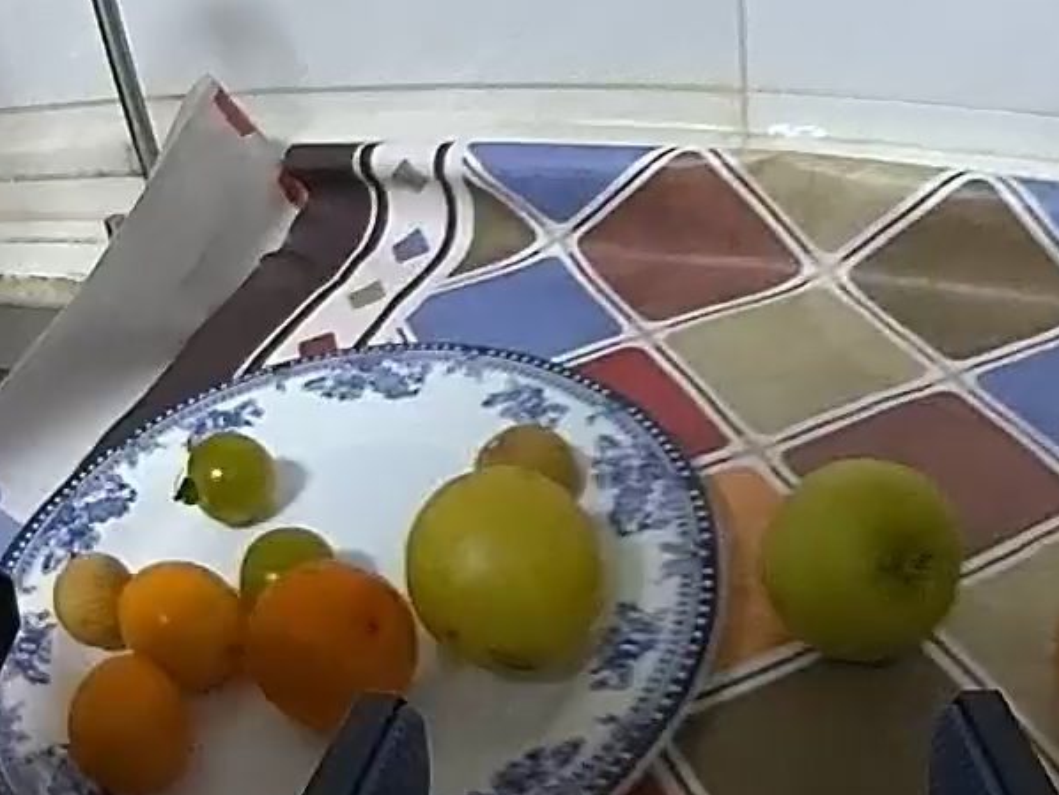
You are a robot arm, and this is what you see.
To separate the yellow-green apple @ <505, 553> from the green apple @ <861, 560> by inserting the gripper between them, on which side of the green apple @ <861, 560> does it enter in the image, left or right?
Left

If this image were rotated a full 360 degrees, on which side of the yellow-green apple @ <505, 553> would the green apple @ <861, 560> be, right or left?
Right

